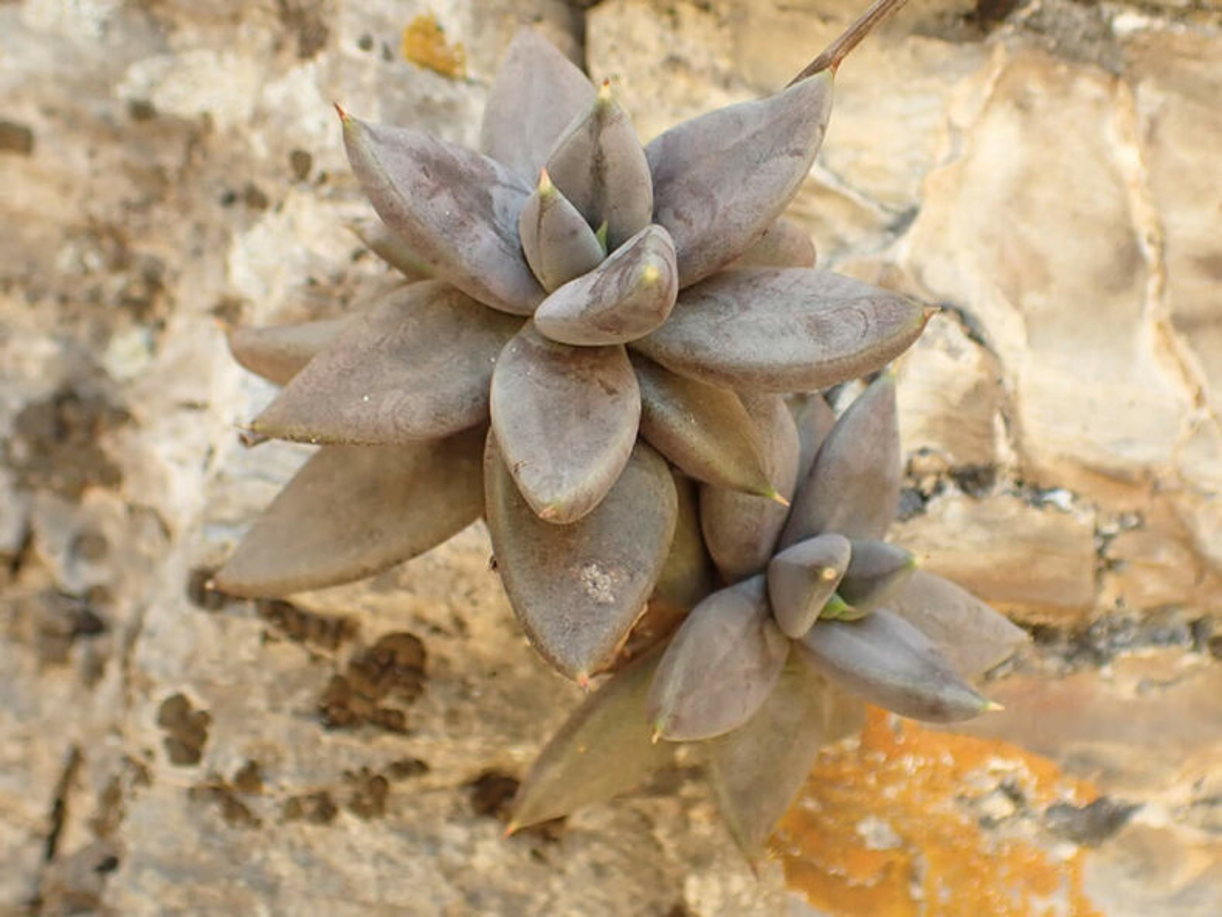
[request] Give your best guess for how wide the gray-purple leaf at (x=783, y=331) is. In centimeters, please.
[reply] About 1.3 centimeters across.
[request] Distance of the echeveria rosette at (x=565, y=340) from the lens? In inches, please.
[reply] The camera is 6.6 inches from the echeveria rosette at (x=565, y=340).
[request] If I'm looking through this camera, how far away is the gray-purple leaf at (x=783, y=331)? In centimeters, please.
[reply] 16.9 centimeters, roughly.
